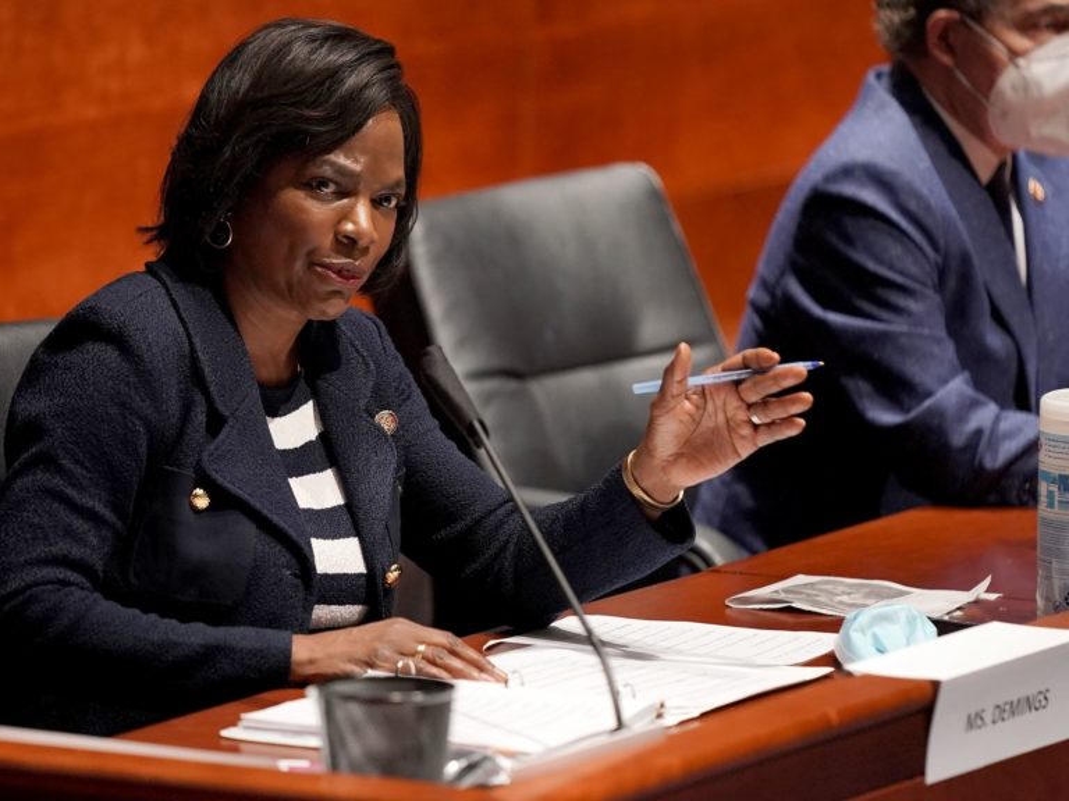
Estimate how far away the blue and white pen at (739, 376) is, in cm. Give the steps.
Edge pixels: (630, 390), (824, 365)
True size parallel to the image plane ≈ 17.7 cm
Size in the image = √((824 − 630)² + (390 − 365)²) = 196 px
Focal length ≈ 12010 px
Depth = focal length × true size / size in the image = 12010 × 17.7 / 196 = 1084.6 cm
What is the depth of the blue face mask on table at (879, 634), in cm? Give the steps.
Edge pixels: (834, 651), (932, 622)
True size parallel to the image plane ≈ 9.2 cm
Size in the image = √((932 − 834)² + (651 − 622)²) = 102 px
Depth = focal length × true size / size in the image = 12010 × 9.2 / 102 = 1083.3 cm
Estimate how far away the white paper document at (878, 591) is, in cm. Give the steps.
Edge pixels: (734, 595), (999, 596)
True size parallel to the image plane ≈ 24.2 cm
Size in the image = √((999 − 734)² + (596 − 595)²) = 265 px
Depth = focal length × true size / size in the image = 12010 × 24.2 / 265 = 1096.8 cm
